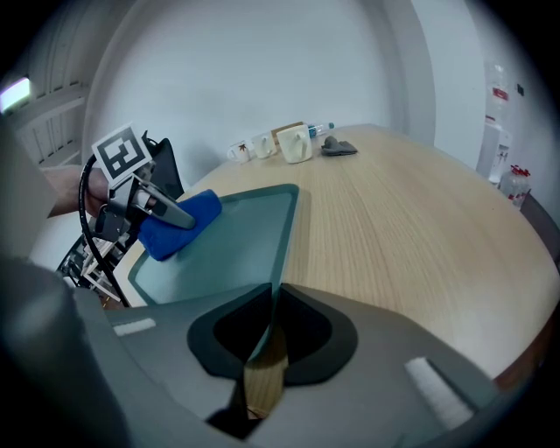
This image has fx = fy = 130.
Query: Depth reading at the spot at pixel 199,177?
Result: 104.4 centimetres
Query: Depth reading at the tray at 283,241?
Result: 15.0 centimetres
Query: Depth reading at the spot at pixel 224,164?
Result: 73.9 centimetres
Query: Depth reading at the spot at pixel 259,179?
Result: 32.3 centimetres
Query: Depth reading at the spot at pixel 207,121?
Result: 73.5 centimetres
Query: Depth reading at the spot at pixel 232,234?
Result: 17.7 centimetres
Query: Find out if the spot at pixel 187,171 is farther than 40 centimetres from the camera
Answer yes or no.
Result: Yes
